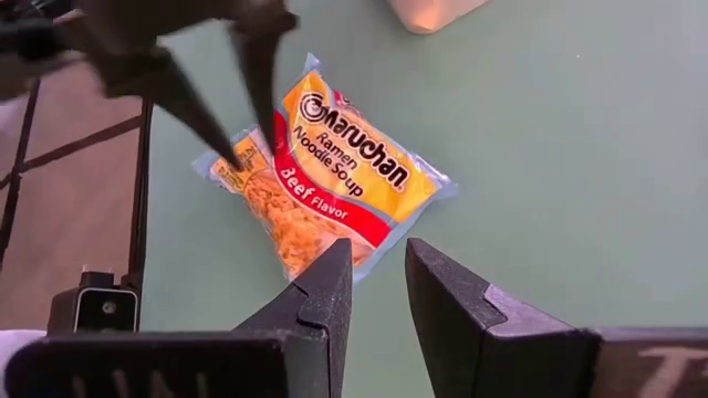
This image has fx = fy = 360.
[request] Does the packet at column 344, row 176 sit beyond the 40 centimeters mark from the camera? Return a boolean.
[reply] false
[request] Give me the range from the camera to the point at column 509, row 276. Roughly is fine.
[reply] ~21 centimeters
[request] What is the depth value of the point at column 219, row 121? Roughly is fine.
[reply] ~31 centimeters
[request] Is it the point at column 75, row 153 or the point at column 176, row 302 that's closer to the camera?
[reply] the point at column 176, row 302
